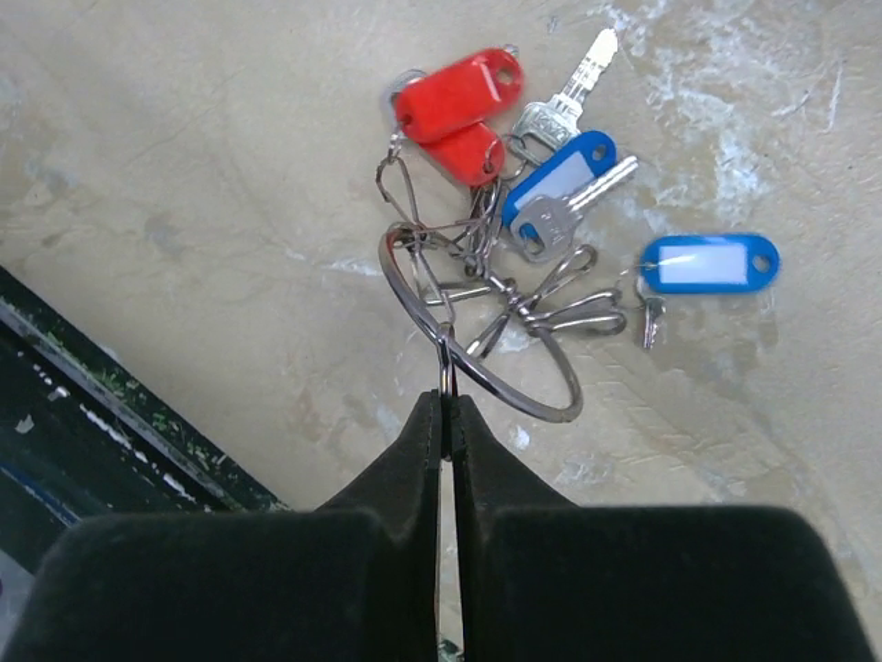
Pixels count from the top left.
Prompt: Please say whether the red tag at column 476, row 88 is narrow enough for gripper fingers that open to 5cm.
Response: Yep

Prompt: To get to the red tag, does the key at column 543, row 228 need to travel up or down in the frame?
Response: Up

